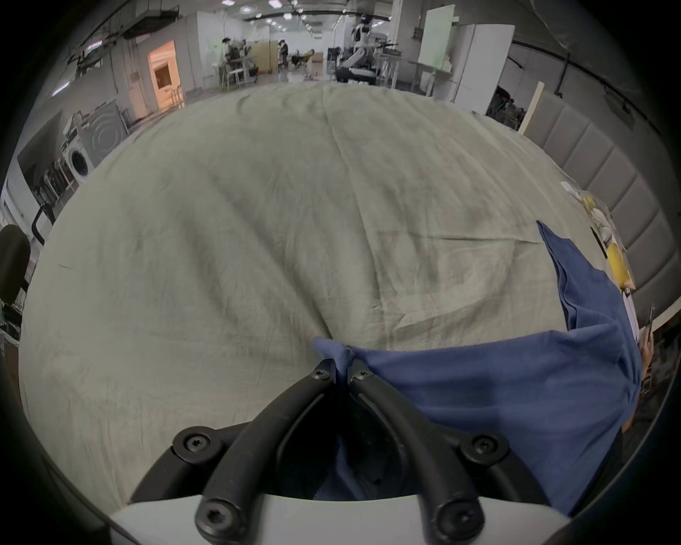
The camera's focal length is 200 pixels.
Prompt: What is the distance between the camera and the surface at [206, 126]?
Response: 0.249 meters or so.

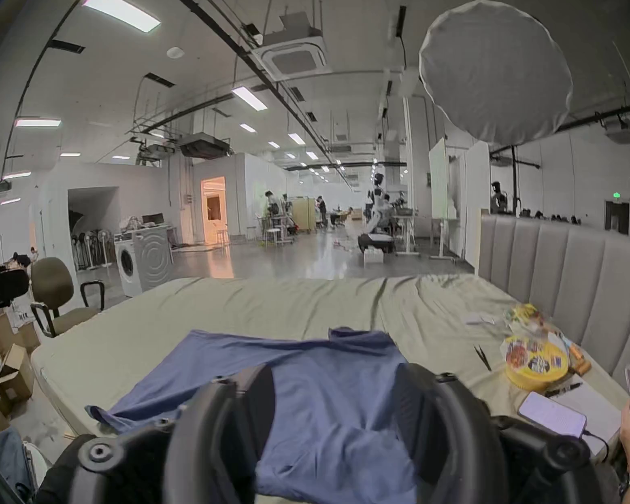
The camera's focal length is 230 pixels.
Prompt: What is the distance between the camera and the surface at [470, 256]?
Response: 2.884 meters or so.

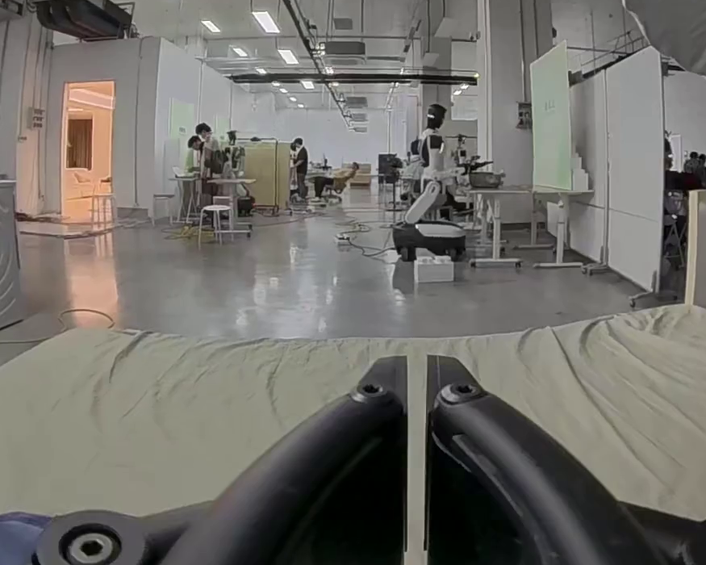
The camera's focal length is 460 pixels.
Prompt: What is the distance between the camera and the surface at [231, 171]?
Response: 6.429 meters or so.

